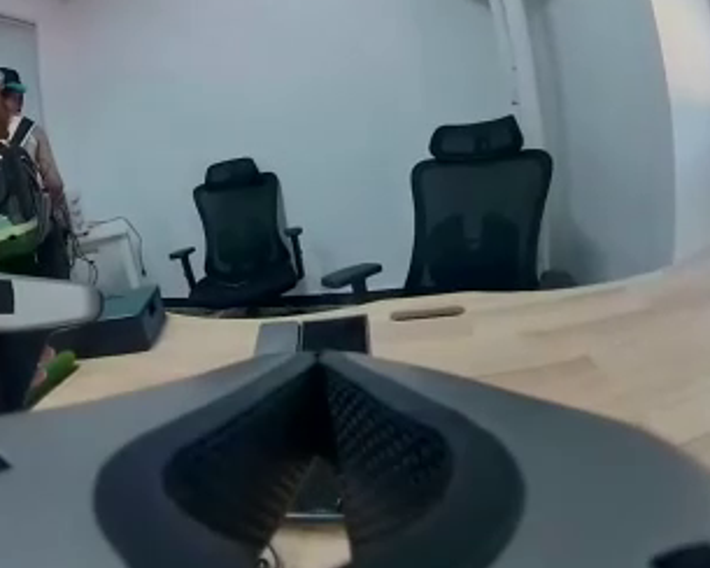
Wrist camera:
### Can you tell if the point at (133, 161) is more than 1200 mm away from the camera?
Yes.

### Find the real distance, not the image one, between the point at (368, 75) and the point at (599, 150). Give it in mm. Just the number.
1167

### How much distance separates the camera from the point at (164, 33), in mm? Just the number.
1605

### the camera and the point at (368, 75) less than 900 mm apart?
No.

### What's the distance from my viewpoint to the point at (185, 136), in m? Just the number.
1.843

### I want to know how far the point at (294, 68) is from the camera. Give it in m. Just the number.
1.646

